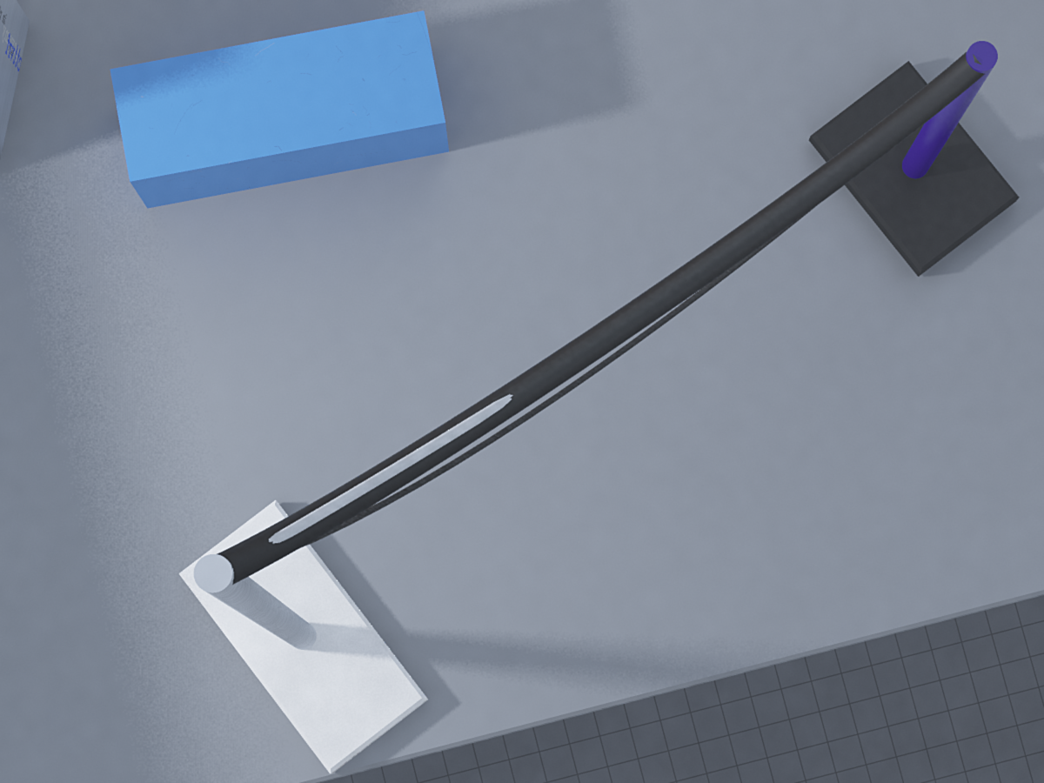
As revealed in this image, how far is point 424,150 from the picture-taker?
60.41 inches

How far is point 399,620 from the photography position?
1.514 meters

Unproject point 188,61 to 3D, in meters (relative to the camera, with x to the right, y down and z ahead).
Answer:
(-0.169, -0.167, 1.484)

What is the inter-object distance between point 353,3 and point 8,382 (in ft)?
0.891

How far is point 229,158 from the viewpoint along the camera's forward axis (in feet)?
4.847

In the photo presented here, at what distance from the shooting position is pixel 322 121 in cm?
148.0

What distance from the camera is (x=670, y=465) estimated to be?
5.001 ft

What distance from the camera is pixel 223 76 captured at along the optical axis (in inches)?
58.40

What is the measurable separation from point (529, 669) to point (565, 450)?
11.5cm

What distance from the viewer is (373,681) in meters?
1.494

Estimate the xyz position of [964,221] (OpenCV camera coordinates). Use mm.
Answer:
(231, -89, 1526)

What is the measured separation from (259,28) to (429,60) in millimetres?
120

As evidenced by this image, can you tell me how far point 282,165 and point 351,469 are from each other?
0.162 m

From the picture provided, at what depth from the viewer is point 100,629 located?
1.513m

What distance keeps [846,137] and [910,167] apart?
0.041 meters

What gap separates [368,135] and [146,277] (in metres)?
0.151

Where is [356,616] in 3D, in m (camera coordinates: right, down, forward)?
(-0.085, 0.115, 1.499)

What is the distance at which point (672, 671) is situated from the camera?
1.510 m
